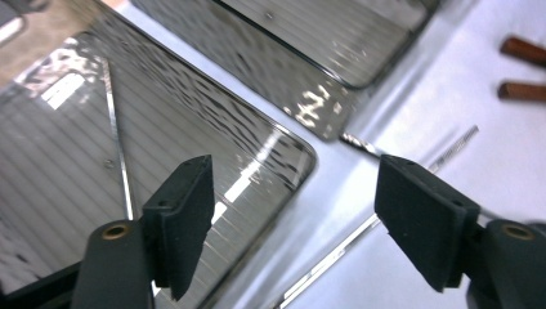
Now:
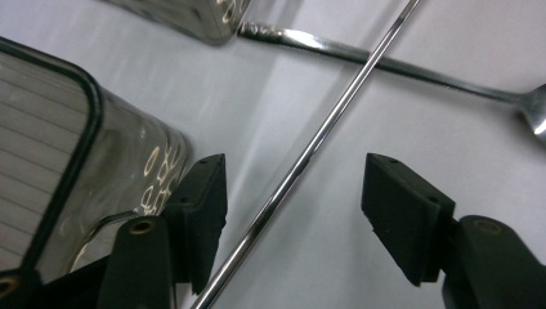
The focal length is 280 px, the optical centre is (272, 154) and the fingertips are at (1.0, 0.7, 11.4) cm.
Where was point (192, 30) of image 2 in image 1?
[313, 129]
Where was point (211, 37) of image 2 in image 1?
[324, 136]
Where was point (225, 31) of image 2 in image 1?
[334, 134]
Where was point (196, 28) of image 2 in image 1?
[316, 128]
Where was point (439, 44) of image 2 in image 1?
[464, 179]
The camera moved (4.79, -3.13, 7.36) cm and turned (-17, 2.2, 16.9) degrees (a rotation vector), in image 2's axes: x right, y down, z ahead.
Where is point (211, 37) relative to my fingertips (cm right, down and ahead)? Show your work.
Same point in image 1: (324, 136)
Lens distortion: small
With the camera's turn undone = (324, 136) rotated by (17, -2.2, -16.9) degrees = (296, 36)
Shift in x = 296 − 211 = 85 px
Pixels from centre = 296 − 272 = 24 px
Depth = (focal length × move right − pixels from centre × move ahead) ÷ shift = (280 × 4.79 − 24 × 7.36) ÷ 85 = (1341.2 − 176.64) ÷ 85 = 1164.56 ÷ 85 = 13.7 cm
Right of the camera = (x − centre x) × depth ÷ focal length = (211 − 272) × 13.7 ÷ 280 = -3.0 cm
Down from the camera = (y − centre y) × depth ÷ focal length = (37 − 154) × 13.7 ÷ 280 = -5.7 cm
From the fingertips = (right, down, depth) − fingertips = (-3.0, -5.7, 13.7) − (1.0, 0.7, 11.4) = (-4.0, -6.4, 2.3) cm
Would the fingertips close on that exact spot? no
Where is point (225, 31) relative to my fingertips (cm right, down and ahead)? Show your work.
Same point in image 1: (334, 134)
Lens distortion: small
With the camera's turn undone = (334, 134) rotated by (17, -2.2, -16.9) degrees = (305, 30)
Shift in x = 305 − 225 = 80 px
Pixels from centre = 305 − 272 = 33 px
Depth = (focal length × move right − pixels from centre × move ahead) ÷ shift = (280 × 4.79 − 33 × 7.36) ÷ 80 = (1341.2 − 242.88) ÷ 80 = 1098.32 ÷ 80 = 13.7 cm
Right of the camera = (x − centre x) × depth ÷ focal length = (225 − 272) × 13.7 ÷ 280 = -2.3 cm
Down from the camera = (y − centre y) × depth ÷ focal length = (31 − 154) × 13.7 ÷ 280 = -6.0 cm
From the fingertips = (right, down, depth) − fingertips = (-2.3, -6.0, 13.7) − (1.0, 0.7, 11.4) = (-3.3, -6.7, 2.3) cm
Would the fingertips close on that exact spot? no
